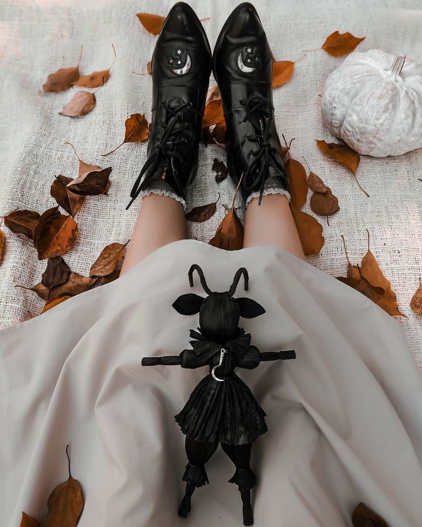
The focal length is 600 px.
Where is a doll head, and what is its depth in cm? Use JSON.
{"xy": [218, 306], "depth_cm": 61.7}
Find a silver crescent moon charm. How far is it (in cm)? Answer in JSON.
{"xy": [219, 365], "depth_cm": 60.6}
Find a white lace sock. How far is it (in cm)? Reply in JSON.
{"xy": [161, 190], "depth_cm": 87.6}
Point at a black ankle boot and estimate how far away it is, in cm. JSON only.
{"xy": [176, 101], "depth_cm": 93.5}
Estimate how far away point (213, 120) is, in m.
0.997
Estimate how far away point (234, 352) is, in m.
0.608
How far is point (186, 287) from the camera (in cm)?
69.4
